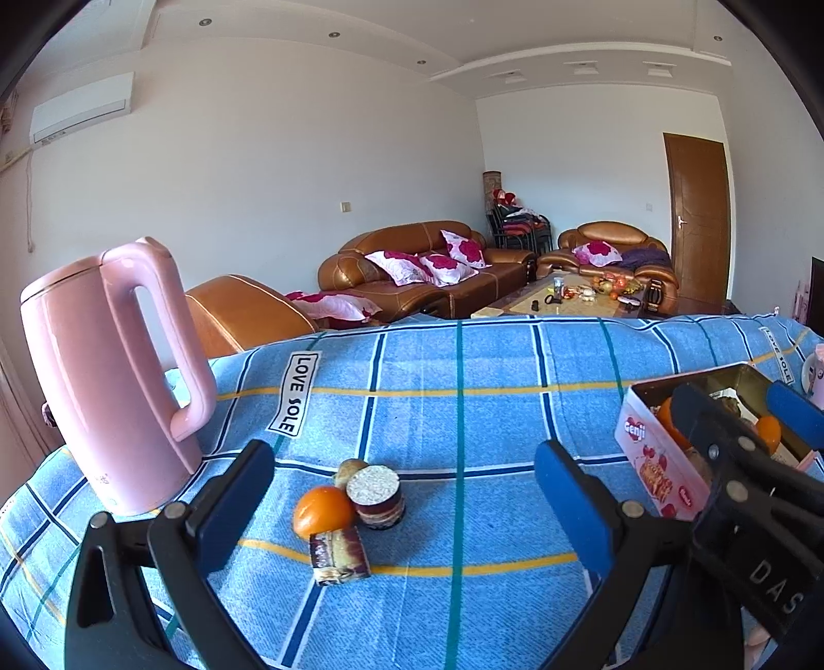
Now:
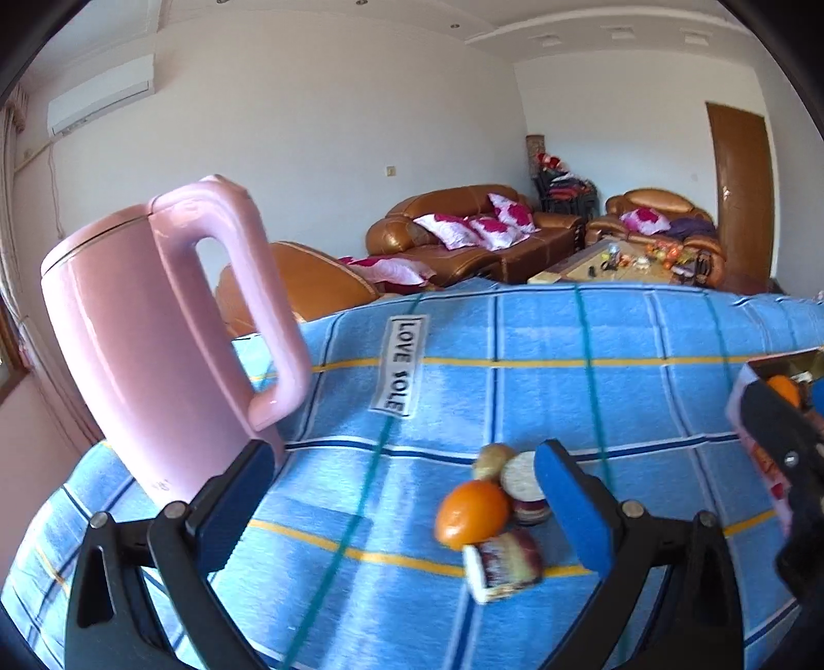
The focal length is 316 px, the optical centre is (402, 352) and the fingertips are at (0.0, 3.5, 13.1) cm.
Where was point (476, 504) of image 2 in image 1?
[318, 503]
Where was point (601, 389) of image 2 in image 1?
[470, 416]
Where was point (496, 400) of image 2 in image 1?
[368, 424]
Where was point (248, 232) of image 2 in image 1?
[166, 285]
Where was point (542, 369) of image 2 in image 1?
[414, 398]
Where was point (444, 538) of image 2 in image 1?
[298, 530]
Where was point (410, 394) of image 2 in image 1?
[300, 418]
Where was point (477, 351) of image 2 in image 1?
[357, 382]
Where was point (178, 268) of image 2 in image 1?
[120, 309]
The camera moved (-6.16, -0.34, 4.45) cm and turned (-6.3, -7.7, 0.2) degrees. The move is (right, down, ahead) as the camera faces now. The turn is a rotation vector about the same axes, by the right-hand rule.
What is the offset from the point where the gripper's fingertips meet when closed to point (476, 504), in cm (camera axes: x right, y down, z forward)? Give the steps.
In image 1: (318, 503)
Lens distortion: too large to triangulate
Depth by eye ~ 13.9 cm
Right of the camera ~ 3.6 cm
Down from the camera ~ 7.4 cm
From the fingertips = (right, down, depth) - fingertips = (3.6, 7.4, 13.9) - (0.0, 3.5, 13.1) = (3.6, 3.9, 0.8) cm
Between the fingers? no
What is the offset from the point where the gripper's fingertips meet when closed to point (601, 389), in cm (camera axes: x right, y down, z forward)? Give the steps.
In image 1: (470, 416)
Lens distortion: too large to triangulate
Depth by eye ~ 20.5 cm
Right of the camera ~ 15.1 cm
Down from the camera ~ 2.8 cm
From the fingertips = (right, down, depth) - fingertips = (15.1, 2.8, 20.5) - (0.0, 3.5, 13.1) = (15.1, -0.7, 7.4) cm
Between the fingers? no
